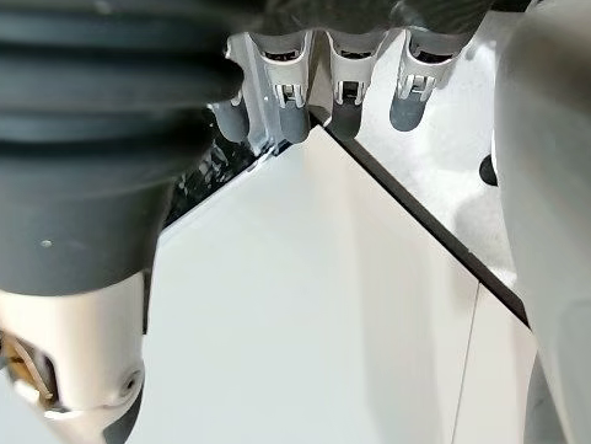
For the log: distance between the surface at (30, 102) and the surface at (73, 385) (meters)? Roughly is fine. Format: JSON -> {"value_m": 0.05}
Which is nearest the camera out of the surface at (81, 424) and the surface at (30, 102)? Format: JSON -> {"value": "surface at (30, 102)"}
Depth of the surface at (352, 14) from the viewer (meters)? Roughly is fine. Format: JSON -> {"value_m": 0.08}
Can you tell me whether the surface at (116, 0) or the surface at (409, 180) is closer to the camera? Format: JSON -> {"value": "surface at (116, 0)"}
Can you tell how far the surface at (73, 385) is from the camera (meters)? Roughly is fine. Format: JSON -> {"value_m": 0.07}
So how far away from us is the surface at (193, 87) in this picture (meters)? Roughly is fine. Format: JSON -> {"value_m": 0.06}
